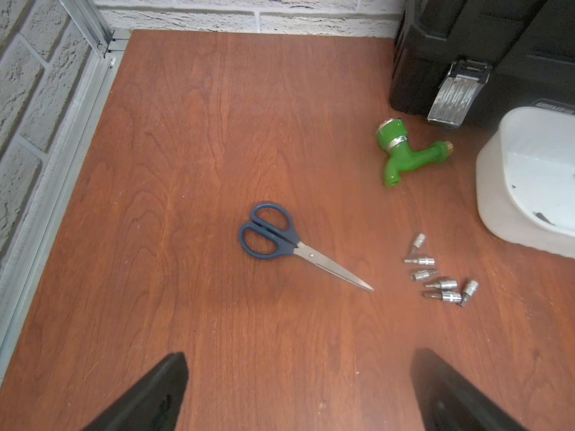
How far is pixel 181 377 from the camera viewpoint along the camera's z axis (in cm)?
9.1

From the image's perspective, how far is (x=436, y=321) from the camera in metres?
0.26

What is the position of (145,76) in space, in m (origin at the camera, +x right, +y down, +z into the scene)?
(-0.228, -0.211, 0.412)

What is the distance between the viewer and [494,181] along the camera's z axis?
0.27m

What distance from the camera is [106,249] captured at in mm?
297

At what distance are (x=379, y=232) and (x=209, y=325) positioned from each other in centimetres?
22.1

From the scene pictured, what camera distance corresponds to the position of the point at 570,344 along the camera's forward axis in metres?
0.24

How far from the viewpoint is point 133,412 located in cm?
6.6

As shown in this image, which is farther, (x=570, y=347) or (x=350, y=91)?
(x=350, y=91)

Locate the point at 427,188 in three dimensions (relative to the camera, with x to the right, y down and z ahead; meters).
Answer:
(0.193, -0.035, 0.321)

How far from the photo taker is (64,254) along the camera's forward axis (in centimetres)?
29.6

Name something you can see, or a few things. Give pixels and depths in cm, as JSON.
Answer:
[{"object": "green plastic tap", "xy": [406, 153], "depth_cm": 31.5}]

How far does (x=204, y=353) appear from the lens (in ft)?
0.82

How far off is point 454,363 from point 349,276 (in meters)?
0.14

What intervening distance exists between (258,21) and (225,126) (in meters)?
0.23

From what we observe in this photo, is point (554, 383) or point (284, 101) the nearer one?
point (554, 383)

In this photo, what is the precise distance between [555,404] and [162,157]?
1.726 ft

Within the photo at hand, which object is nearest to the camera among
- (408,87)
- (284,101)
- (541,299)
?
(541,299)
